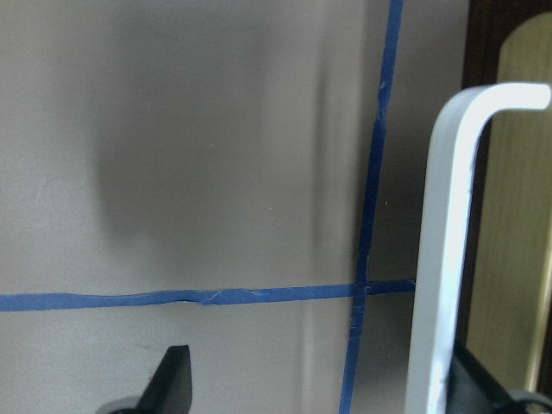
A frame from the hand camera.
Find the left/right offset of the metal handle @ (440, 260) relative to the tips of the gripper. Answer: Roughly 4.9 centimetres to the right.
